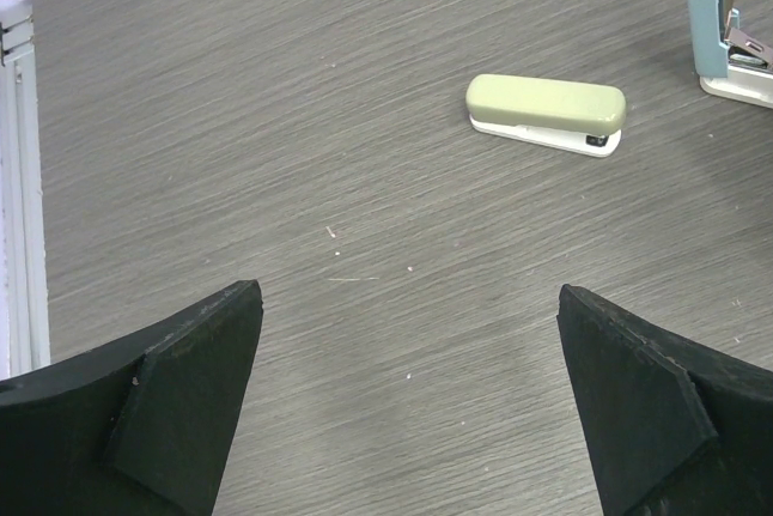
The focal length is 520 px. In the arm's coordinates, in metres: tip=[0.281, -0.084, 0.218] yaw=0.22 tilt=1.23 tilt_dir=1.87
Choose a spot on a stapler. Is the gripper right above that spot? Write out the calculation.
Stapler: at (754, 73)
Spot straight below the gripper: (474, 362)
Error right in the picture ≈ 0.190 m
Error up in the picture ≈ 0.174 m
Picture right, in the arm's axes = (cos(yaw), sin(yaw)) = (cos(0.22), sin(0.22)) = (0.976, 0.218)
Picture up, in the arm's axes = (-sin(yaw), cos(yaw)) = (-0.218, 0.976)
Move = error right * picture right + error up * picture up = 0.190 * (0.976, 0.218) + 0.174 * (-0.218, 0.976) = (0.148, 0.211) m
New position = tip + move = (0.281, -0.084) + (0.148, 0.211) = (0.429, 0.127) m
Distance to move = sqrt(0.148^2 + 0.211^2) = 0.258 m
Lined up (within 0.02 m)? 0.258 >= 0.02, so no
